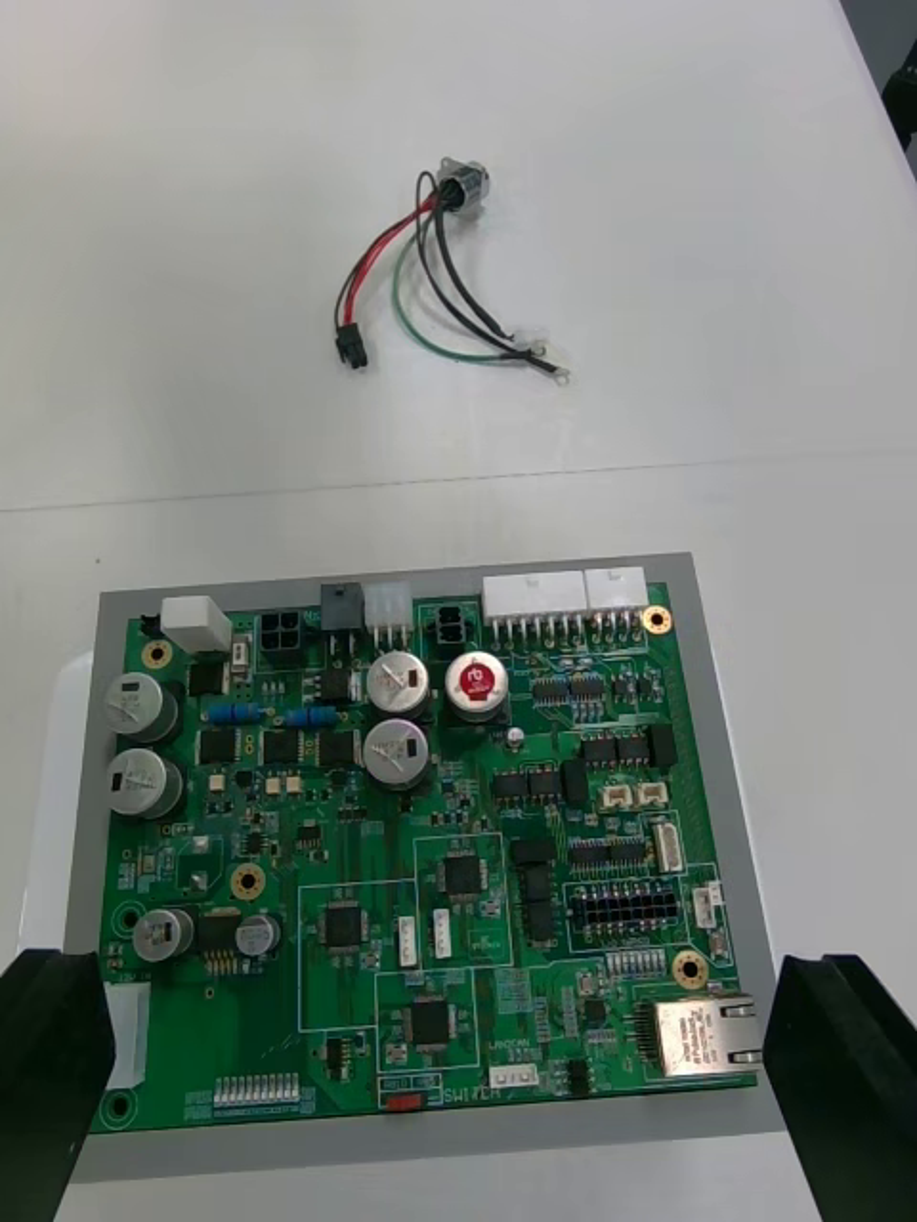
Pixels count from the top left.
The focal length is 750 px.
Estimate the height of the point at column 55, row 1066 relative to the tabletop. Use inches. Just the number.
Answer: 10
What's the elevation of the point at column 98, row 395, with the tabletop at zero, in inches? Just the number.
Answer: 0
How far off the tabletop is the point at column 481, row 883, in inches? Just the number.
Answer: 5
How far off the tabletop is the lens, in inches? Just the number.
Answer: 14
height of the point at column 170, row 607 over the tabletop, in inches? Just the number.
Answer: 6
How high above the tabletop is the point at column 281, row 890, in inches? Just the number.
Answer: 5
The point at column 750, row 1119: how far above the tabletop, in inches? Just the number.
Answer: 5
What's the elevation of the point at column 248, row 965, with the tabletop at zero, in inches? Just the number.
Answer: 5
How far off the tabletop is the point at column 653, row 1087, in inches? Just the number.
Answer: 5
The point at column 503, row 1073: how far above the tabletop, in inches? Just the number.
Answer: 5
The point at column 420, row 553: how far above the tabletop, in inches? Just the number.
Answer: 0
